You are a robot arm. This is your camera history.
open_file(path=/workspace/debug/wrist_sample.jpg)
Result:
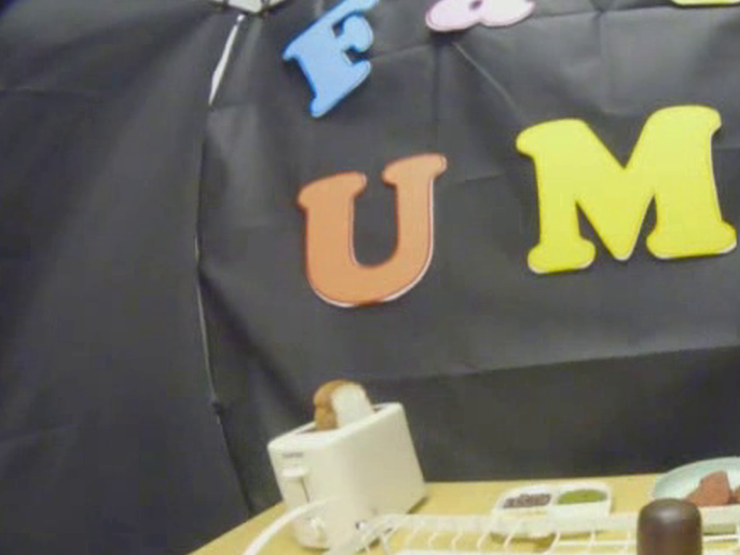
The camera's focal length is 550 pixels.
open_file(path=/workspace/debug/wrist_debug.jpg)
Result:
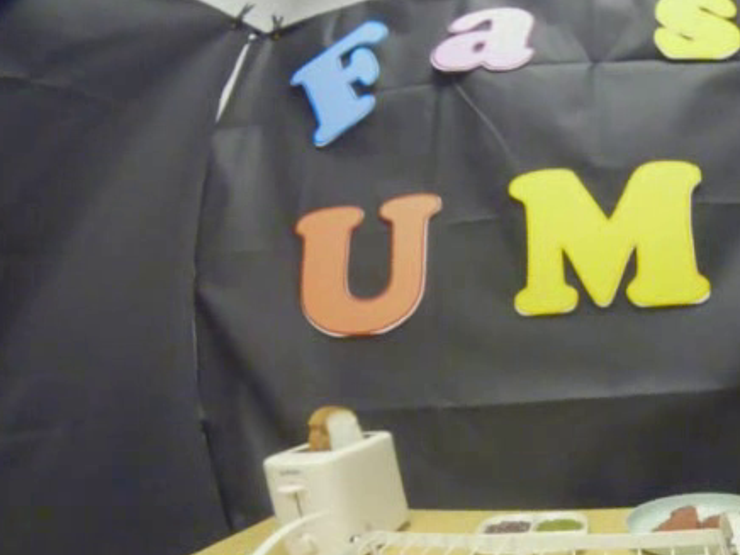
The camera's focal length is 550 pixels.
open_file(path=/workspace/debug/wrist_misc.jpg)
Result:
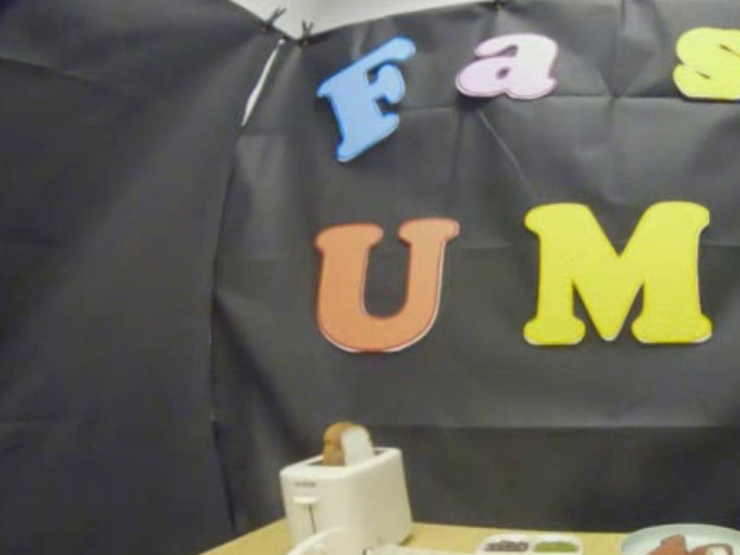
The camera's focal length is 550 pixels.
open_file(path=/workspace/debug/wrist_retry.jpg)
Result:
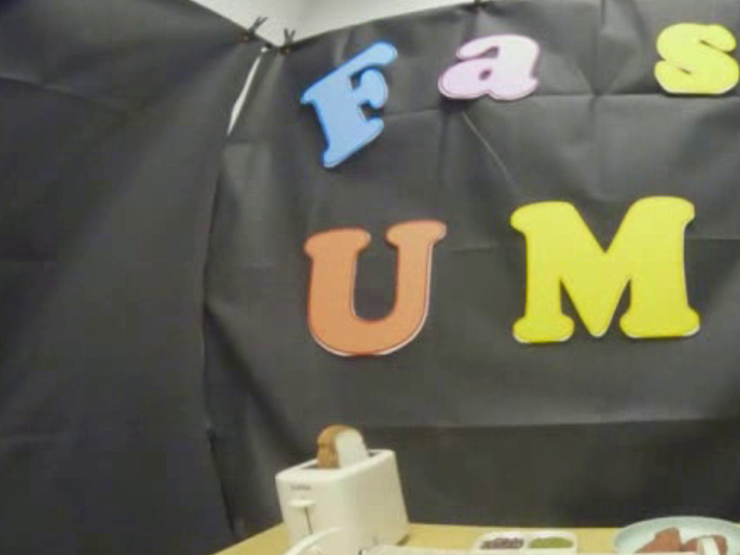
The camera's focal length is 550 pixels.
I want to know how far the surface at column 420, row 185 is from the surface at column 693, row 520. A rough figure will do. In the real scene, the surface at column 420, row 185 and the surface at column 693, row 520 are separated by 88 cm, point to point.
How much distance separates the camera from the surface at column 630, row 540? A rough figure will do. Seen from the camera, the surface at column 630, row 540 lies at a depth of 61 cm.
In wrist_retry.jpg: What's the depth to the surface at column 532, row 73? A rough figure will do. Along the camera's viewing axis, the surface at column 532, row 73 is 110 cm out.
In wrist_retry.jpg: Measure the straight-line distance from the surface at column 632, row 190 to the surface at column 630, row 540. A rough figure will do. The segment joining the surface at column 632, row 190 and the surface at column 630, row 540 has a length of 72 cm.
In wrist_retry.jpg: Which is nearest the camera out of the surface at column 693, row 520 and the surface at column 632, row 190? The surface at column 693, row 520 and the surface at column 632, row 190 differ in depth, and the closer of them is the surface at column 693, row 520.
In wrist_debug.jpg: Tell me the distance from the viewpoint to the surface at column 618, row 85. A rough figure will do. The surface at column 618, row 85 lies at roughly 95 cm from the camera.
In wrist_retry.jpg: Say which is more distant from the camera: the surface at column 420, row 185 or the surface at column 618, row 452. When the surface at column 420, row 185 and the surface at column 618, row 452 are compared by camera distance, the farther is the surface at column 420, row 185.
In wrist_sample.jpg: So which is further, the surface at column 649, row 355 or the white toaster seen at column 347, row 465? Of the surface at column 649, row 355 and the white toaster seen at column 347, row 465, the camera is farther from the surface at column 649, row 355.
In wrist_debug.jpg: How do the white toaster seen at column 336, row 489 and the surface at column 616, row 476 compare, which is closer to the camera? In the depth comparison of the white toaster seen at column 336, row 489 and the surface at column 616, row 476, the closer one is the white toaster seen at column 336, row 489.
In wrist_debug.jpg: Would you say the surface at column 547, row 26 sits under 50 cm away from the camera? no
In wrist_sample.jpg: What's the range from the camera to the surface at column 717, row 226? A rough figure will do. The distance from the camera to the surface at column 717, row 226 is 73 cm.
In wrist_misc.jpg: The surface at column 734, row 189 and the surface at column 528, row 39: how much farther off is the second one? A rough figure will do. From the viewpoint, the surface at column 528, row 39 is farther than the surface at column 734, row 189 by approximately 26 cm.
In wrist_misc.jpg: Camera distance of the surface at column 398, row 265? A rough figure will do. From the lens, the surface at column 398, row 265 is about 111 cm away.
